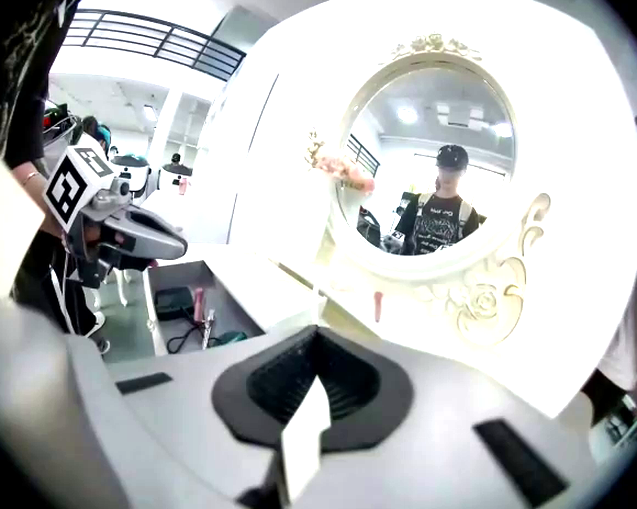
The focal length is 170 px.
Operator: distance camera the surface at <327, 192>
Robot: About 38.9 cm.
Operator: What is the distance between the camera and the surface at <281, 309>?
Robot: About 25.3 cm.
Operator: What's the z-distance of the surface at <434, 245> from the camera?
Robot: About 30.0 cm.
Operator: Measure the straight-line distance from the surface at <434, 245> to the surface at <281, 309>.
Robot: About 32.0 cm.
